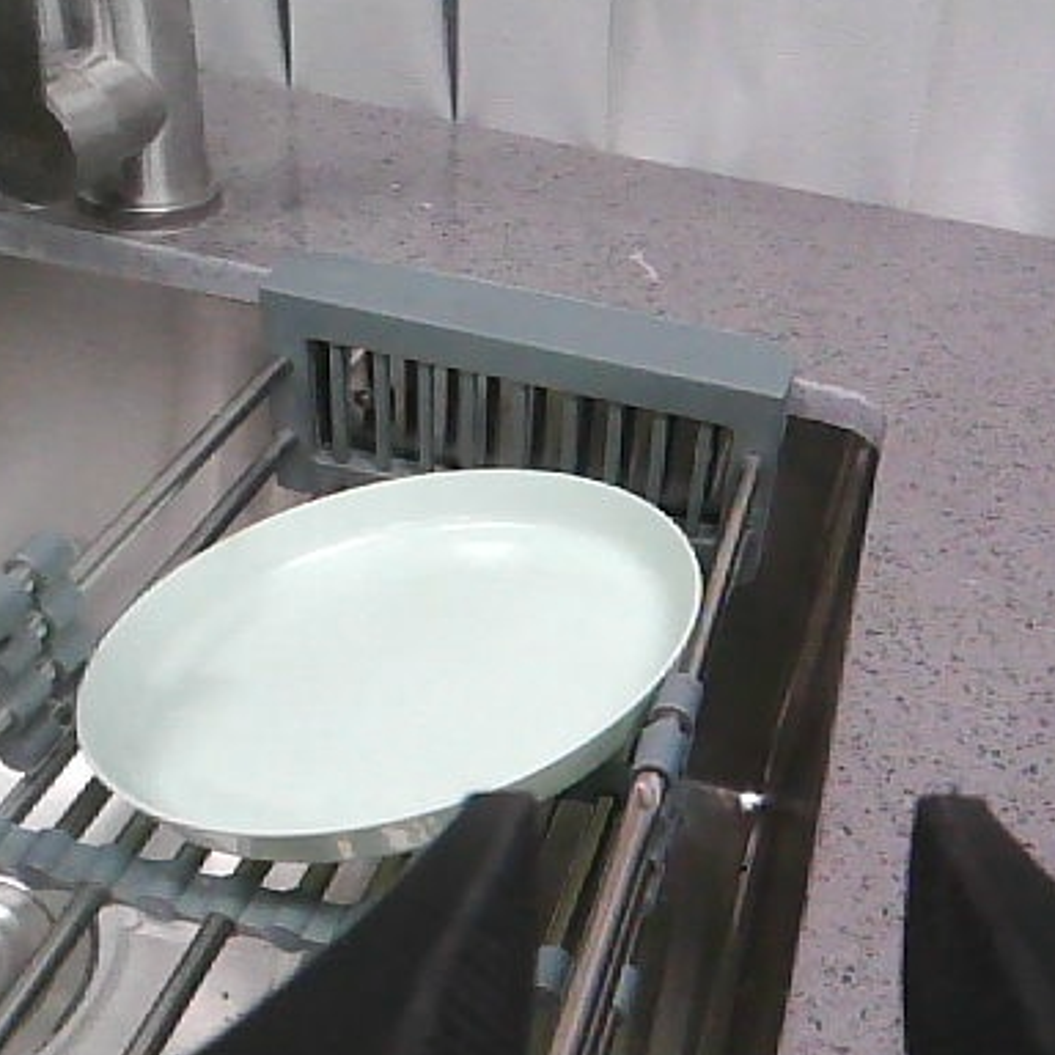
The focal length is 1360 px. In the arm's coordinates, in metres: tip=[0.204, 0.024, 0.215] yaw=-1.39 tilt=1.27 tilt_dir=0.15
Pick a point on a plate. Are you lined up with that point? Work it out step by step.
Plate: at (399, 649)
Going straight down, the gripper lands: below the picture
Error right in the picture ≈ -0.080 m
Error up in the picture ≈ 0.242 m
Picture right, in the arm's axes = (cos(yaw), sin(yaw)) = (cos(-1.39), sin(-1.39)) = (0.180, -0.984)
Picture up, in the arm's axes = (-sin(yaw), cos(yaw)) = (0.984, 0.180)
Move = error right * picture right + error up * picture up = -0.080 * (0.180, -0.984) + 0.242 * (0.984, 0.180) = (0.224, 0.122) m
Goal = tip + move = (0.204, 0.024) + (0.224, 0.122) = (0.428, 0.146) m
Distance to move = sqrt(0.224^2 + 0.122^2) = 0.255 m
Lined up (within 0.02 m)? 0.255 >= 0.02, so no
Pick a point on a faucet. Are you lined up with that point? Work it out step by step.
Faucet: at (94, 122)
Going straight down, the gripper lands: below the picture
Error right in the picture ≈ -0.203 m
Error up in the picture ≈ 0.379 m
Picture right, in the arm's axes = (cos(yaw), sin(yaw)) = (cos(-1.39), sin(-1.39)) = (0.180, -0.984)
Picture up, in the arm's axes = (-sin(yaw), cos(yaw)) = (0.984, 0.180)
Move = error right * picture right + error up * picture up = -0.203 * (0.180, -0.984) + 0.379 * (0.984, 0.180) = (0.336, 0.268) m
Goal = tip + move = (0.204, 0.024) + (0.336, 0.268) = (0.540, 0.292) m
Distance to move = sqrt(0.336^2 + 0.268^2) = 0.430 m
Lined up (within 0.02 m)? 0.430 >= 0.02, so no
